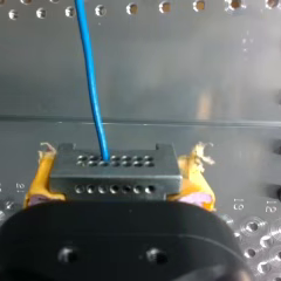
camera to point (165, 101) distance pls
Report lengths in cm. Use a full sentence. Point (165, 101) sits 23.0 cm from the camera.
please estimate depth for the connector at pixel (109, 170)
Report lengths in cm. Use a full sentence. The connector at pixel (109, 170) has a depth from the camera of 11.4 cm.
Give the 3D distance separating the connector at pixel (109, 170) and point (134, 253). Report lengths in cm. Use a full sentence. The connector at pixel (109, 170) and point (134, 253) are 4.5 cm apart.
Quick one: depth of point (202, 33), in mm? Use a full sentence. The z-distance from the camera to point (202, 33) is 216 mm.
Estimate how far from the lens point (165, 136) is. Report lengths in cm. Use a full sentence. Looking through the camera, point (165, 136) is about 23.5 cm away.
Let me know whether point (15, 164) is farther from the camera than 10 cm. yes
